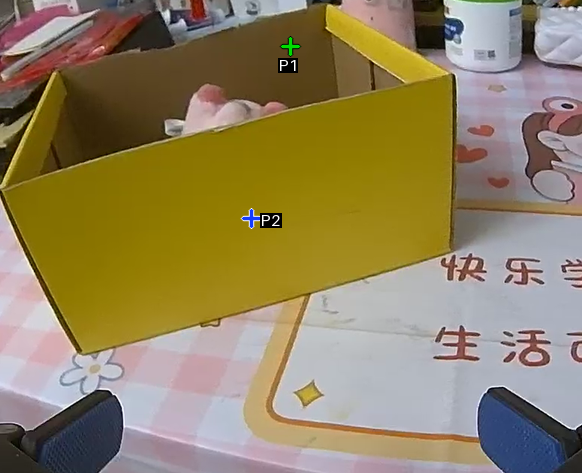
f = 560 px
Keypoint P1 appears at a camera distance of forty-five centimetres.
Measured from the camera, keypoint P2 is twenty-nine centimetres away.
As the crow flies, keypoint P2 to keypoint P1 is twenty-two centimetres.
